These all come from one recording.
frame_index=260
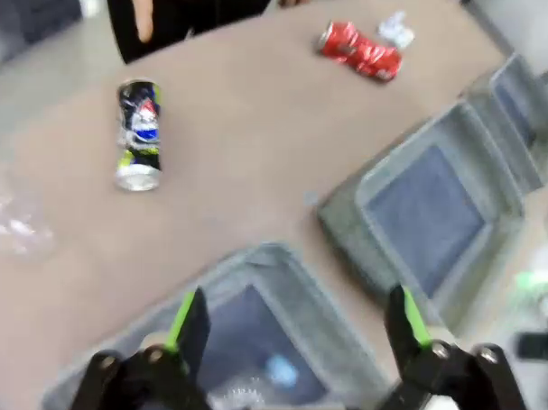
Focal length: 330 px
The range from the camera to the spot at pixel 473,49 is 61.4 centimeters.
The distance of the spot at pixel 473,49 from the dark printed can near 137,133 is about 74.8 centimeters.
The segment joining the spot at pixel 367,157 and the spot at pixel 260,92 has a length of 16.7 centimeters.
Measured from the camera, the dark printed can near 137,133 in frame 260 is 30.6 centimeters away.
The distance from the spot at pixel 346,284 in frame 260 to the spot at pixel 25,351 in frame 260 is 38.0 centimeters.
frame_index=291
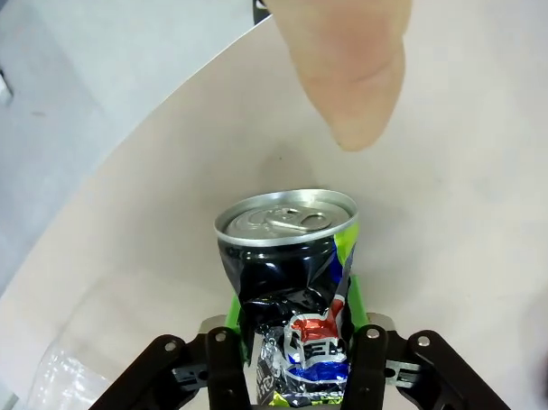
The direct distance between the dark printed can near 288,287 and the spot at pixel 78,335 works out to 15.4 centimeters.
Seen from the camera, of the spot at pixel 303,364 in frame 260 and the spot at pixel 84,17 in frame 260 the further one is the spot at pixel 84,17 in frame 260.
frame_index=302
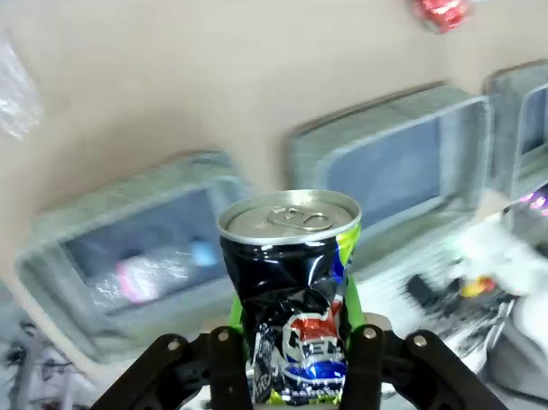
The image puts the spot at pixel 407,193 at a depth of 49.2 centimeters.
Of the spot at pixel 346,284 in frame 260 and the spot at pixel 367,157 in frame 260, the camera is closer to the spot at pixel 346,284 in frame 260.
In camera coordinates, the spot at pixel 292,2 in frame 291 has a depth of 10.8 centimeters.
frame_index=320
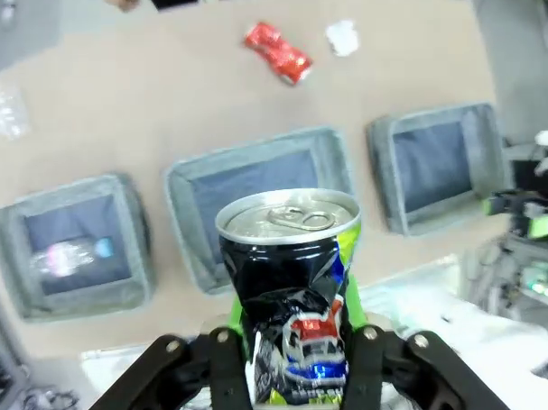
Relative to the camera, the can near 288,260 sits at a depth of 10.3 centimeters.
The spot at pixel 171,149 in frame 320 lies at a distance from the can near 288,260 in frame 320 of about 48.3 centimeters.
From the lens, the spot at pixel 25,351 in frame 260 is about 25.6 centimeters away.
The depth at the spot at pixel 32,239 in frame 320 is 50.0 centimeters.
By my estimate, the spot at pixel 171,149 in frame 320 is 53.7 centimeters from the camera.
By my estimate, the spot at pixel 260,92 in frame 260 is 40.8 centimeters from the camera.
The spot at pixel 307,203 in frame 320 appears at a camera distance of 13.1 centimeters.
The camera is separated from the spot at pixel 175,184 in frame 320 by 51.7 centimeters.
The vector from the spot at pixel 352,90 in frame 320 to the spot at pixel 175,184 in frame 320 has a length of 36.2 centimeters.
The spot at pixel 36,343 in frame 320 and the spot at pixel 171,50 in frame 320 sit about 66.1 centimeters from each other.
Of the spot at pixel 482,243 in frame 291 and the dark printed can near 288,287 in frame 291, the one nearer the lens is the dark printed can near 288,287 in frame 291.
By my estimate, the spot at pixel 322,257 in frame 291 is 10.4 centimeters from the camera.
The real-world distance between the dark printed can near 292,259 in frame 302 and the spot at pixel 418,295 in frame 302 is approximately 87.8 centimeters.
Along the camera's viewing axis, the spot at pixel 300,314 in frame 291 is 10.8 centimeters out.
